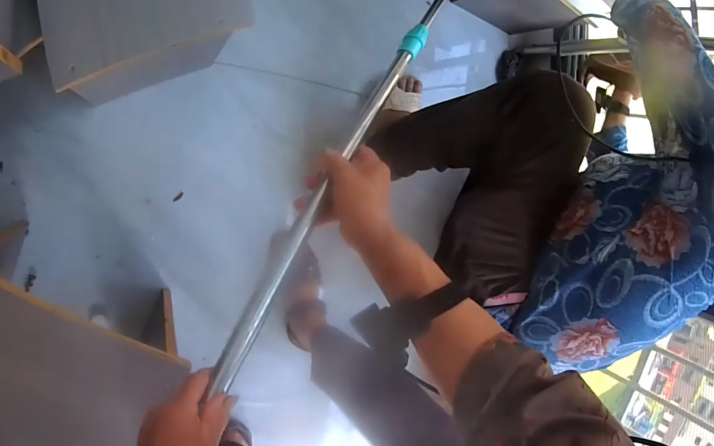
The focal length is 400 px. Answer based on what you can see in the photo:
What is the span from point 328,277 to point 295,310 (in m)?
0.092

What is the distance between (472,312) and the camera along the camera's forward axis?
1.128ft

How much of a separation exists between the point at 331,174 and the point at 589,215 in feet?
1.122

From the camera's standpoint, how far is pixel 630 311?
16.47 inches

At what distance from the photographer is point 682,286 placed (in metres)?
0.375

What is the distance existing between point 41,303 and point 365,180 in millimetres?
402

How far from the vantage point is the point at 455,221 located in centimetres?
54.1

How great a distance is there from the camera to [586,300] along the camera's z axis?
0.452m

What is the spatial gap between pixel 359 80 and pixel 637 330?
674mm

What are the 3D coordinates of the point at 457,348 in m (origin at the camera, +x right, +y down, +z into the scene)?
(0.088, 0.107, 0.328)

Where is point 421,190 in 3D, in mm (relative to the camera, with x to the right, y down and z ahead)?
(152, -77, 949)

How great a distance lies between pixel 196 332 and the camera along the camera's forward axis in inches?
29.26

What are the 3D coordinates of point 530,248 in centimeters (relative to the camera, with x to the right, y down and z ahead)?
(22.7, 3.0, 49.5)

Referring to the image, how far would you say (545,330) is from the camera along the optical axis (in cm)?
49.0

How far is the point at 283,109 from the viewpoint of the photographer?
752 millimetres

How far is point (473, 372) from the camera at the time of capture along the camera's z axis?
30.9 cm

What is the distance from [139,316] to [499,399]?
669mm
